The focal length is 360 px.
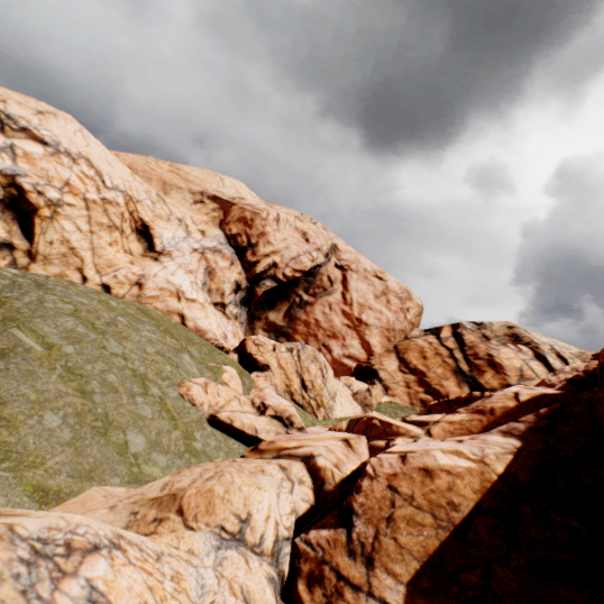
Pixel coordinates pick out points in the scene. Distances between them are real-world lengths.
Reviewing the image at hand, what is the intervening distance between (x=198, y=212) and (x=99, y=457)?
3088cm

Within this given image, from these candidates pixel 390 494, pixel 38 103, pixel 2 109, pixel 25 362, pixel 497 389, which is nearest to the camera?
pixel 390 494

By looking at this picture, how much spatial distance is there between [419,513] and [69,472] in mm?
11417

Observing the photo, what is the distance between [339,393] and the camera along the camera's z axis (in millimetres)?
31534

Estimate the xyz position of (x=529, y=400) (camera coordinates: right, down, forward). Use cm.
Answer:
(1170, 505, 1811)

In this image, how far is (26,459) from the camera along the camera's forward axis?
1180 centimetres

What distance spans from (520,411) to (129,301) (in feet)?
88.7

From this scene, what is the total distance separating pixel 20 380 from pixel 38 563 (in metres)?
13.0

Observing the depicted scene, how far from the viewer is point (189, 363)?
22917 millimetres

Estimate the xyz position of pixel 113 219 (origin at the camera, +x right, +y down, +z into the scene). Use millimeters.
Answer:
(-14273, -6297, 27842)

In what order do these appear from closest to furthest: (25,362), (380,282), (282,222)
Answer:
(25,362), (282,222), (380,282)

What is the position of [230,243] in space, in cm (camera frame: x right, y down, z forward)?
(-744, -622, 3805)

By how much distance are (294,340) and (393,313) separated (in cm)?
1315

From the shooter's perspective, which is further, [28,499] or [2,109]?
[2,109]

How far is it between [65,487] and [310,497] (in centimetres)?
835

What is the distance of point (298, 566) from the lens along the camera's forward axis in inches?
421

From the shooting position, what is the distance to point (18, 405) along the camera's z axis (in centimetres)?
1333

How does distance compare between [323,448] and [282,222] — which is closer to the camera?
[323,448]

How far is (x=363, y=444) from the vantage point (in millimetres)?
18875

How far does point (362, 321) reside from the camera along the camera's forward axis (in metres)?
42.6

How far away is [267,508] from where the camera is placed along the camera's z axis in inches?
449

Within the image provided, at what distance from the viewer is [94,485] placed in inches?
487
